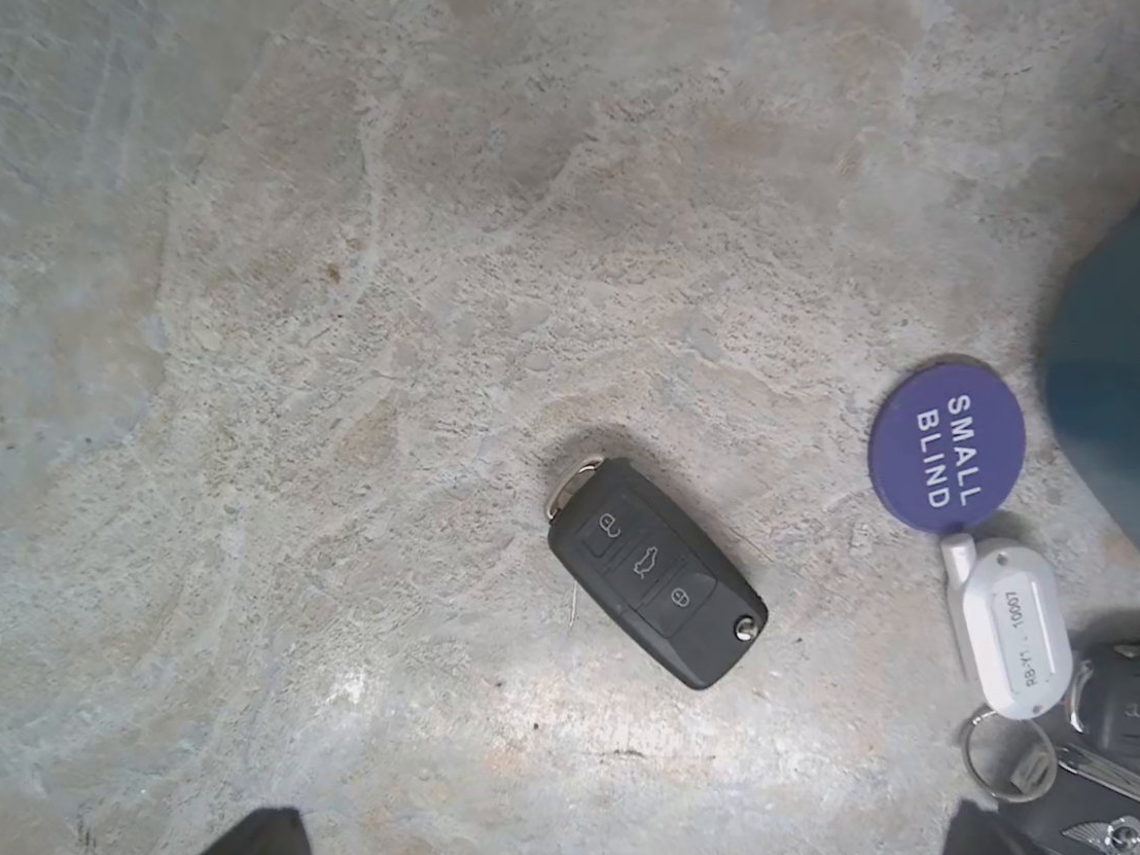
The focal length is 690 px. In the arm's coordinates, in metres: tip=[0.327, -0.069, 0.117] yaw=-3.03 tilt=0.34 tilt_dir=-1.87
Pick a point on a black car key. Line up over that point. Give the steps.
Black car key: at (630, 544)
Spot straight below the gripper: (583, 588)
Offset right in the image ≈ 0.012 m
Offset up in the image ≈ 0.011 m
Image right, in the arm's axes = (cos(yaw), sin(yaw)) = (cos(-3.03), sin(-3.03)) = (-0.994, -0.111)
Image up, in the arm's axes = (-sin(yaw), cos(yaw)) = (0.111, -0.994)
Move = offset right · image right + offset up · image up = 0.012 · (-0.994, -0.111) + 0.011 · (0.111, -0.994) = (-0.011, -0.012) m
New position = tip + move = (0.327, -0.069) + (-0.011, -0.012) = (0.316, -0.081) m
Distance to move = √((-0.011)² + (-0.012)²) = 0.016 m
Already lined up (within 0.02 m)? 0.016 < 0.02, so yes
